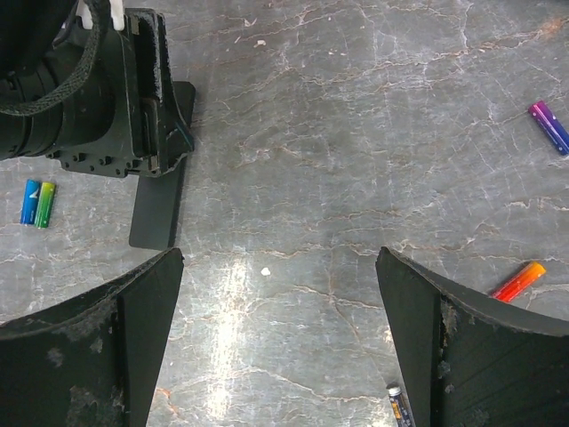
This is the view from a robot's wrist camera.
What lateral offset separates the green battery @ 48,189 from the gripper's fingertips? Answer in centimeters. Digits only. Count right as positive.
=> -21.7
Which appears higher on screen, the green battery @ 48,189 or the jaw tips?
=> the green battery @ 48,189
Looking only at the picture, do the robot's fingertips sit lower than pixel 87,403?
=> no
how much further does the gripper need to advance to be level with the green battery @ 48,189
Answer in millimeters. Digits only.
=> 147
